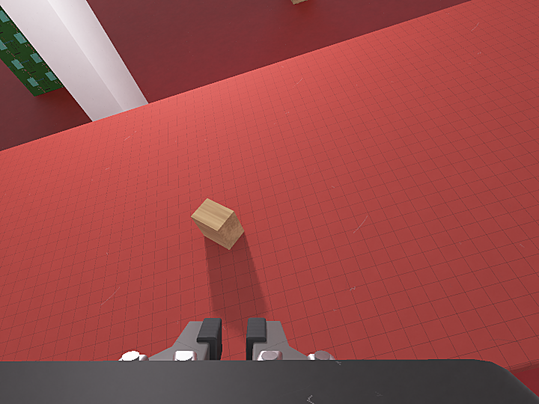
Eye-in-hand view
### Where's the block at column 218, row 223 relative to the claw, left or right? Reply in plain English.
In the photo, the block at column 218, row 223 is found to the left of the gripper.

### Where's point column 137, row 317 relative to the claw, left or right? Reply in plain English.
In the photo, point column 137, row 317 is found to the left of the gripper.

### Where's point column 230, row 248 relative to the claw, left or right? Reply in plain English.
In the photo, point column 230, row 248 is found to the left of the gripper.

### Where's point column 72, row 310 relative to the claw, left or right? Reply in plain English.
In the photo, point column 72, row 310 is found to the left of the gripper.

### How deep is the block at column 218, row 223 relative to the fingertips, in the gripper's pointing direction? Reply in plain English.
Depth-wise, along the approach, the block at column 218, row 223 lies in front of the fingers by 282 mm.

### Ignoring left-right and up-down, how far ahead of the fingers along the approach axis is point column 230, row 248? Reply in plain English.
The gripper's remaining advance to be level with point column 230, row 248 is 305 mm.

